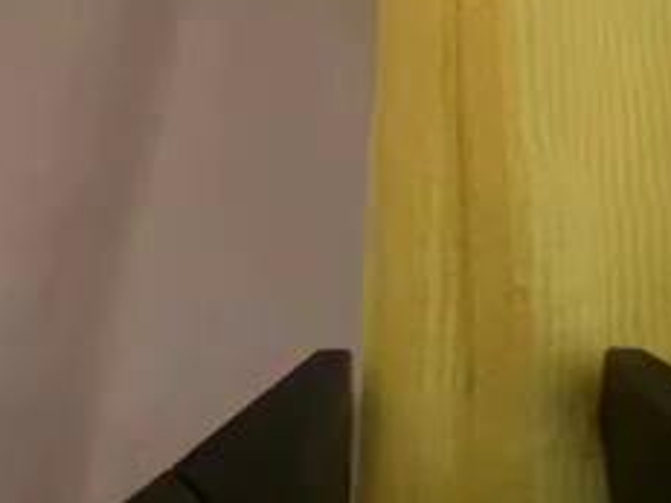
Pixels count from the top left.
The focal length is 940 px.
Give me the range from the camera to point (350, 263).
a. 185 mm
b. 129 mm
Answer: b.
Give the 3D distance separating point (228, 318) and point (657, 129).
a. 62 mm
b. 43 mm
c. 29 mm
Answer: a.
Point (65, 423) — depth?
a. 63 mm
b. 123 mm
Answer: b.
Need the closer of point (289, 492) and point (228, 318) to the camera.
a. point (289, 492)
b. point (228, 318)
Answer: a.
Can you tell how far point (68, 423) is from the camera?
a. 123 mm
b. 174 mm
Answer: a.
